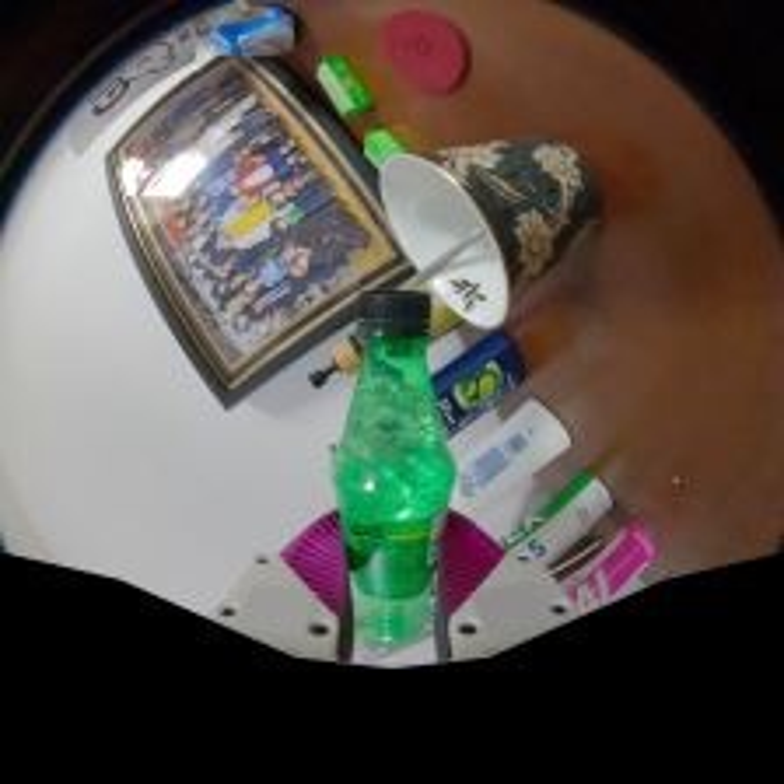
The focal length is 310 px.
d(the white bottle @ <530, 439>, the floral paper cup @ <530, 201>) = 28.6 centimetres
